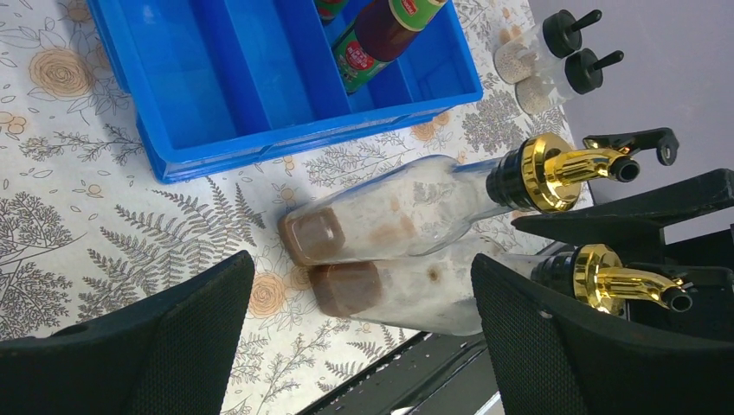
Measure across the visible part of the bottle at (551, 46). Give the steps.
Physical size ≈ 6.2 cm
Opposite edges: (537, 24), (560, 60)
Apparent size = √((560 − 537)² + (60 − 24)²) = 43 px
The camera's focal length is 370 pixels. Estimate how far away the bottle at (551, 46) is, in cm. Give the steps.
Distance from the camera = focal length × physical size ÷ apparent size = 370 × 6.2 ÷ 43 = 53.3 cm
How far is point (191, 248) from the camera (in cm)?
31.4
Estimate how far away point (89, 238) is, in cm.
27.7
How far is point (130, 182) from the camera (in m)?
0.297
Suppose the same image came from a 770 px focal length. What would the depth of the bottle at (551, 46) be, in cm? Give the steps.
Distance from the camera = focal length × physical size ÷ apparent size = 770 × 6.2 ÷ 43 = 111.0 cm
